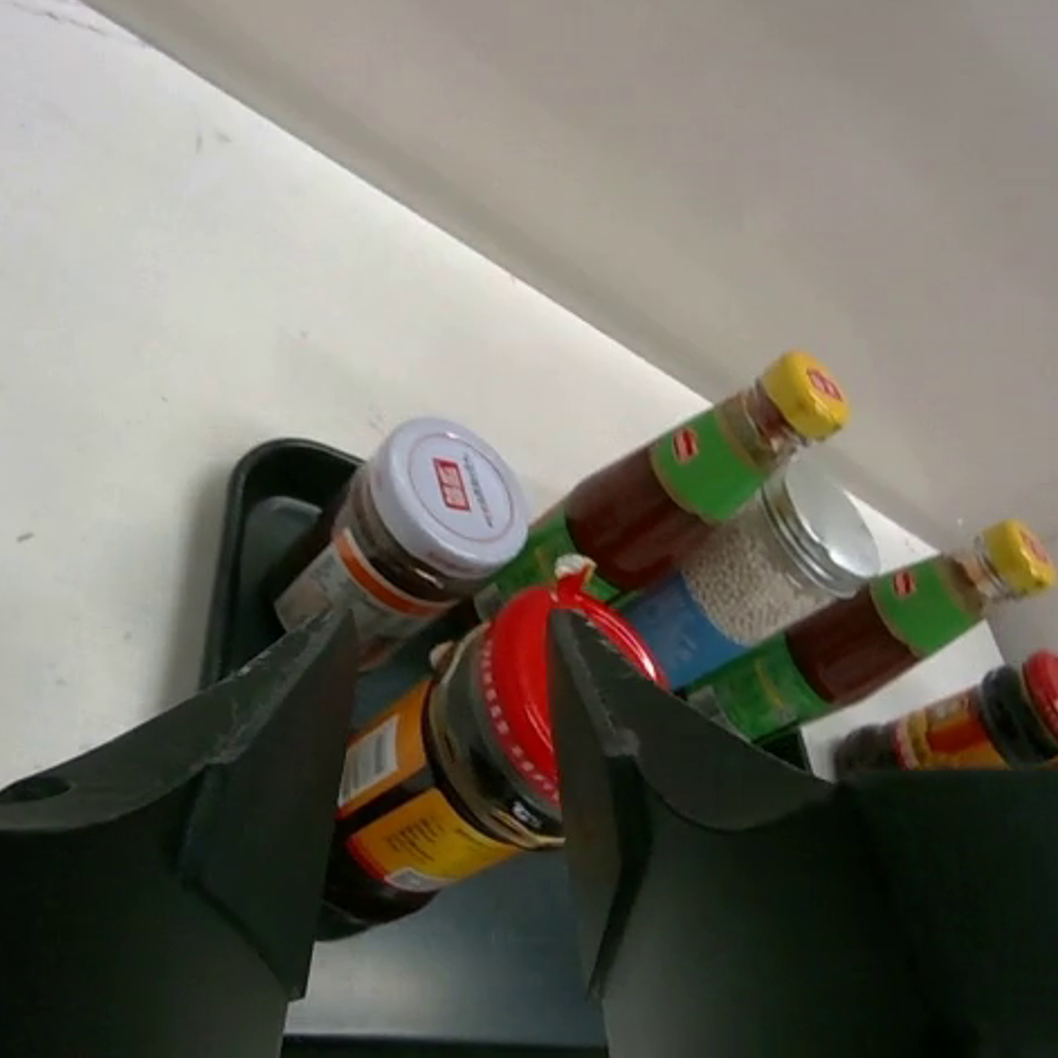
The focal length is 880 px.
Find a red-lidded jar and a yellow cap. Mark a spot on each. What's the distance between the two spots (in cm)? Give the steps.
Red-lidded jar: at (450, 794), depth ≈ 23.5 cm
Yellow cap: at (803, 389), depth ≈ 29.9 cm
Offset in the image plane ≈ 16.8 cm
Depth offset = 29.9 - 23.5 = 6.4 cm
Distance = √(offset in the image plane² + depth offset²) = √(16.8² + 6.4²) = 18.0 cm
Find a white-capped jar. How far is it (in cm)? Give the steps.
Location: (430, 517)
Edges: (341, 495), (459, 600)
Size in pixels = √((459 - 341)² + (600 - 495)²) = 158 px
Physical size ≈ 5.5 cm
Distance = focal length × physical size / size in pixels = 880 × 5.5 / 158 = 30.6 cm
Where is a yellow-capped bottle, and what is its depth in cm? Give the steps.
Location: (634, 517)
Edges: (484, 615), (840, 393)
Size in pixels = √((840 - 484)² + (615 - 393)²) = 420 px
Physical size ≈ 17.3 cm
Distance = focal length × physical size / size in pixels = 880 × 17.3 / 420 = 36.2 cm
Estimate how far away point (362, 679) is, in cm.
36.2
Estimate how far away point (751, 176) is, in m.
0.591
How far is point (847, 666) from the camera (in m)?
0.397
